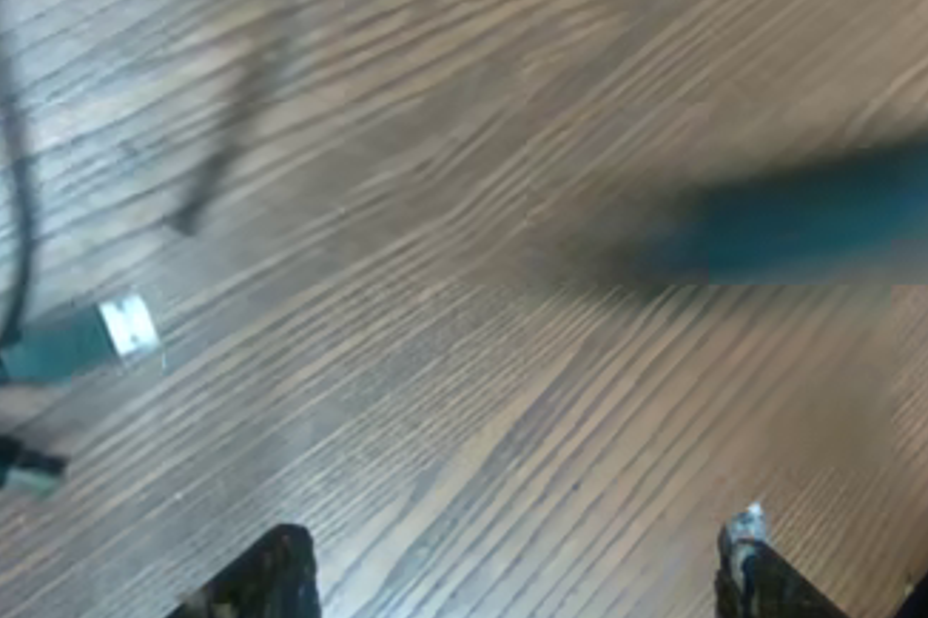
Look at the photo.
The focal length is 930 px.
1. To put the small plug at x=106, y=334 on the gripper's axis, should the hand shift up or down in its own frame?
Down.
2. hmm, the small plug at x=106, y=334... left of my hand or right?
Left.
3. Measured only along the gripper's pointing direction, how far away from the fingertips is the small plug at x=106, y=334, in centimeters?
Around 16.4 cm.
